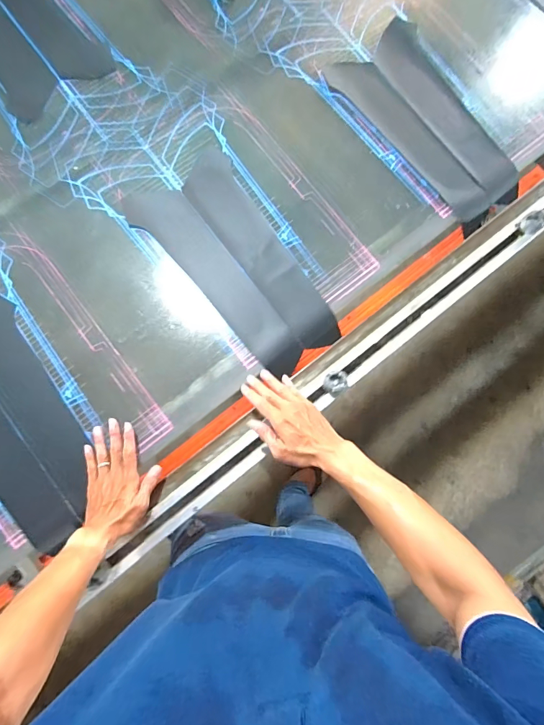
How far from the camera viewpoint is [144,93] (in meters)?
0.760

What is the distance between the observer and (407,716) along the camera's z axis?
231mm

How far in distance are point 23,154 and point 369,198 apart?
69.7 cm

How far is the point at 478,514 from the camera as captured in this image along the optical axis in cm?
145.8

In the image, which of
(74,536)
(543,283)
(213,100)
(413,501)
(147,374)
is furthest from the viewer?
(543,283)

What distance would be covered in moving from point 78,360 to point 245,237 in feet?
1.289

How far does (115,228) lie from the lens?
0.722 m

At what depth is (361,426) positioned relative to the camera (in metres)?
1.492

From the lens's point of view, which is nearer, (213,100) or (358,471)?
(358,471)

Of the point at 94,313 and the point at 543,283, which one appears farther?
the point at 543,283

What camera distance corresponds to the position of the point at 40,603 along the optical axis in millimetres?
448

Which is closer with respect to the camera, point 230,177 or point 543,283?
point 230,177

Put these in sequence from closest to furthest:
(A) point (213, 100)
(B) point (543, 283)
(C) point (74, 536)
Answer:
(C) point (74, 536), (A) point (213, 100), (B) point (543, 283)

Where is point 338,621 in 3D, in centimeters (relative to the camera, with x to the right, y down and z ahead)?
(5.9, 23.1, 33.1)

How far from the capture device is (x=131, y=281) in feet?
2.299

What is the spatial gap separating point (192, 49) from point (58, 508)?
0.936 meters

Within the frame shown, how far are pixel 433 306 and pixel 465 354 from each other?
0.956 metres

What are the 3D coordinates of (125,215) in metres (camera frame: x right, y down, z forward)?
(-0.286, -0.287, 0.725)

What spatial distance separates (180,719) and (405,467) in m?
1.389

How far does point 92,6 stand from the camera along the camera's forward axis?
30.89 inches

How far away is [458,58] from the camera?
81.8 centimetres

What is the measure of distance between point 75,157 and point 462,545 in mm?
919

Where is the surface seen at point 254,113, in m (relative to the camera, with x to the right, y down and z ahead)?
(-0.036, -0.519, 0.774)
